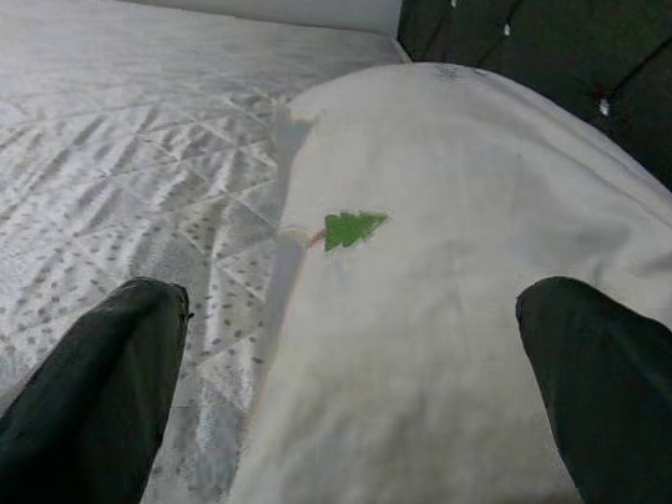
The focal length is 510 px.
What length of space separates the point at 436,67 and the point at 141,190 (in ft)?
1.158

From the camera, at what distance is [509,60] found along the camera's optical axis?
2.312 ft

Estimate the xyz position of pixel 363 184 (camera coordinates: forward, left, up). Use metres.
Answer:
(0.367, -0.020, 0.048)

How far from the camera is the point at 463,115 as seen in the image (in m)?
0.411

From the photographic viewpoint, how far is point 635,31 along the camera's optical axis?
1.556 ft

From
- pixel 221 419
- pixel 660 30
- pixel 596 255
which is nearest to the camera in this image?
pixel 596 255

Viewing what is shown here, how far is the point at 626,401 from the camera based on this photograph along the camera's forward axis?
72mm

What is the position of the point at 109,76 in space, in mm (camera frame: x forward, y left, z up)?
(846, 384, 296)

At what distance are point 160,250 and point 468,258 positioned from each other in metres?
0.321

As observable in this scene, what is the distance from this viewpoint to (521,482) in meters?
0.242

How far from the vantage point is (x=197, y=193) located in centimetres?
58.8

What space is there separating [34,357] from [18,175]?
11.38 inches

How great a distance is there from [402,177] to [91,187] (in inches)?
15.09

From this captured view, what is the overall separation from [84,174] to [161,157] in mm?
99

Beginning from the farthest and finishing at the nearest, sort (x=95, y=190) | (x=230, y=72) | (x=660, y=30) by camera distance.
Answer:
(x=230, y=72) → (x=95, y=190) → (x=660, y=30)

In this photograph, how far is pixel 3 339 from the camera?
373 mm

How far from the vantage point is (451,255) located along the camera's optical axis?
11.51 inches

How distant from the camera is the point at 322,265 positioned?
1.039ft

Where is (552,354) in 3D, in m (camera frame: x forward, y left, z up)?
(0.094, -0.040, -0.019)

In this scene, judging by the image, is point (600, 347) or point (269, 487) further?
point (269, 487)

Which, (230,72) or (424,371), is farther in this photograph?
(230,72)

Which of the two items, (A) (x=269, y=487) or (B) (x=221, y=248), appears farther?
(B) (x=221, y=248)

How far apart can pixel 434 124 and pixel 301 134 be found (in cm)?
15.8
